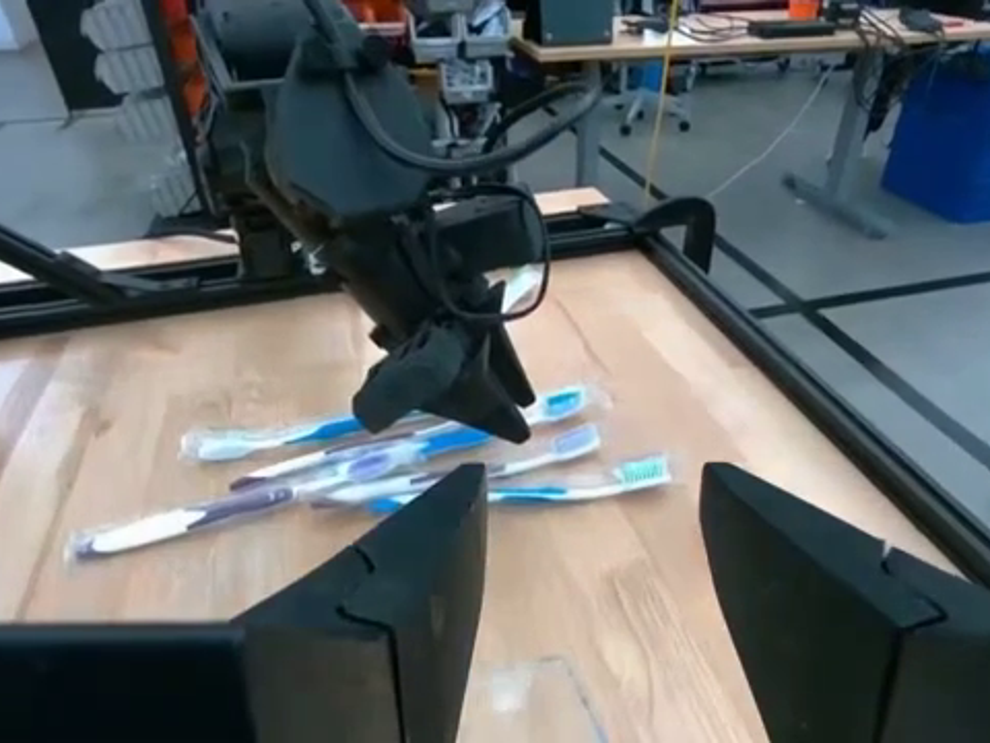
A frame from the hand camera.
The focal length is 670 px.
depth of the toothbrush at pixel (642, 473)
41.7 cm.
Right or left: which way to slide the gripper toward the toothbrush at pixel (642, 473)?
Right.
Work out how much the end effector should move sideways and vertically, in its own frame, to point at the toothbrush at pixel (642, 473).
6.0 cm to the right / 15.0 cm down.
